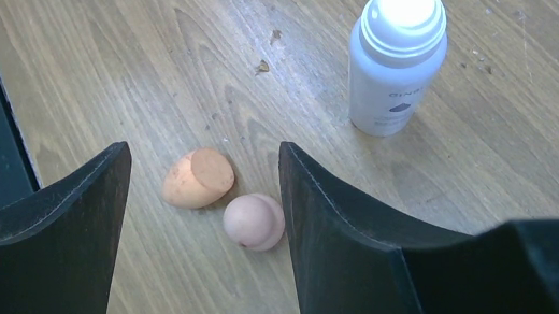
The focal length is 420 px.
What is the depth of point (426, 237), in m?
0.07
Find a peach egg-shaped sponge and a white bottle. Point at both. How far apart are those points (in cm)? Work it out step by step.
Peach egg-shaped sponge: pixel (199, 180), depth ≈ 29.0 cm
White bottle: pixel (397, 52), depth ≈ 17.4 cm
Offset across the image ≈ 11.5 cm
Depth offset = 29.0 - 17.4 = 11.6 cm
Straight-line distance = √(offset across the image² + depth offset²) = √(11.5² + 11.6²) = 16.3 cm
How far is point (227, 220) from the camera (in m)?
0.27
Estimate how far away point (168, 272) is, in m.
0.32
